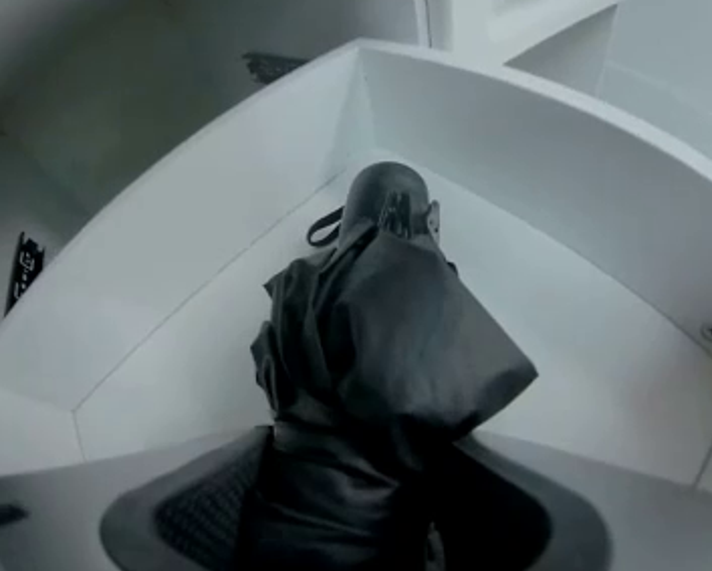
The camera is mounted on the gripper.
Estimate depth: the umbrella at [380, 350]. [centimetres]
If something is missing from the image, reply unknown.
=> 8.8
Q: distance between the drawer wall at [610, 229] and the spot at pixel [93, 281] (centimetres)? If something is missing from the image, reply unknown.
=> 25.4
